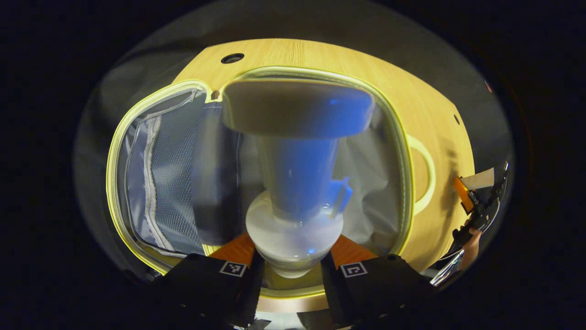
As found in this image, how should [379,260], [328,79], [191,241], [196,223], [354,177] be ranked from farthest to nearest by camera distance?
[354,177] → [328,79] → [191,241] → [196,223] → [379,260]

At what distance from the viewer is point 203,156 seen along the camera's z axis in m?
0.119

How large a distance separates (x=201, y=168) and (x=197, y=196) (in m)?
0.030

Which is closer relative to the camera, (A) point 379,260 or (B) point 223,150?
(A) point 379,260

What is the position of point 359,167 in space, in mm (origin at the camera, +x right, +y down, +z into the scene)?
(102, -2, 204)

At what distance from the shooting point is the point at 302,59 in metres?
0.251

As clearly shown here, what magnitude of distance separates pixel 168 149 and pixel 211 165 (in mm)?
105

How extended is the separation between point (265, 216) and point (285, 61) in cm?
34.6

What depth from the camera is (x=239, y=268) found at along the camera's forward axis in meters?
0.062

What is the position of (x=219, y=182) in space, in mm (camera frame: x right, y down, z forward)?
(-66, 14, 120)

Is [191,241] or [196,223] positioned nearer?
[196,223]

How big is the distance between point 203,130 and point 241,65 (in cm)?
24.4

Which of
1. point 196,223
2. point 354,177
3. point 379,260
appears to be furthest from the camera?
point 354,177

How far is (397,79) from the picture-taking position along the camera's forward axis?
27.5 centimetres

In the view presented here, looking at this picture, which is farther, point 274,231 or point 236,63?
point 236,63

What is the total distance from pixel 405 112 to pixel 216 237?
0.442 m

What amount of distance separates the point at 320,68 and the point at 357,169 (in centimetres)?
25.9

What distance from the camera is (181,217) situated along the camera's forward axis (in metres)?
0.136

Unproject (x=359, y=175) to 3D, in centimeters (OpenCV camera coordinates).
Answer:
(10.0, 1.3, 20.3)

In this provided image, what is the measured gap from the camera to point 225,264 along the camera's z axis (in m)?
0.063

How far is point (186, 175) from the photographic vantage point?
0.143 m

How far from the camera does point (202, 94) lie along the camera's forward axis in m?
0.147

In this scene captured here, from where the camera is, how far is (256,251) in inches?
3.67
